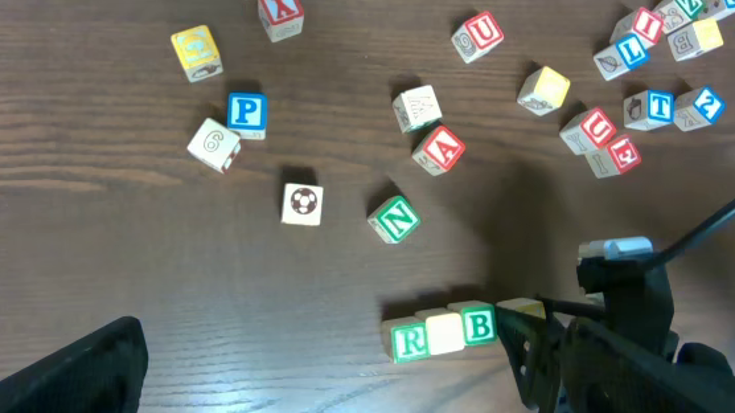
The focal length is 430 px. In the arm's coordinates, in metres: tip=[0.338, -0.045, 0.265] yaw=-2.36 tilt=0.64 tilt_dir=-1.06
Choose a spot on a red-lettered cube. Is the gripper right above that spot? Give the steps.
Red-lettered cube: at (442, 148)
Spot straight below the gripper: (282, 281)
Error right in the image ≈ 0.129 m
Error up in the image ≈ 0.113 m
Image right, in the arm's axes = (cos(yaw), sin(yaw)) = (cos(-2.36), sin(-2.36)) = (-0.710, -0.704)
Image up, in the arm's axes = (-sin(yaw), cos(yaw)) = (0.704, -0.710)
Move = error right × image right + error up × image up = 0.129 × (-0.710, -0.704) + 0.113 × (0.704, -0.710) = (-0.012, -0.171) m
New position = tip + move = (0.338, -0.045) + (-0.012, -0.171) = (0.326, -0.216) m
Distance to move = √((-0.012)² + (-0.171)²) = 0.171 m
Lined up (within 0.02 m)? 0.171 ≥ 0.02, so no
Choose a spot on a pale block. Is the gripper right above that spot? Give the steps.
Pale block: at (303, 196)
Spot straight below the gripper: (282, 281)
Error right in the image ≈ 0.013 m
Error up in the image ≈ 0.067 m
Image right, in the arm's axes = (cos(yaw), sin(yaw)) = (cos(-2.36), sin(-2.36)) = (-0.710, -0.704)
Image up, in the arm's axes = (-sin(yaw), cos(yaw)) = (0.704, -0.710)
Move = error right × image right + error up × image up = 0.013 × (-0.710, -0.704) + 0.067 × (0.704, -0.710) = (0.038, -0.057) m
New position = tip + move = (0.338, -0.045) + (0.038, -0.057) = (0.376, -0.102) m
Distance to move = √(0.038² + (-0.057)²) = 0.069 m
Lined up (within 0.02 m)? 0.069 ≥ 0.02, so no
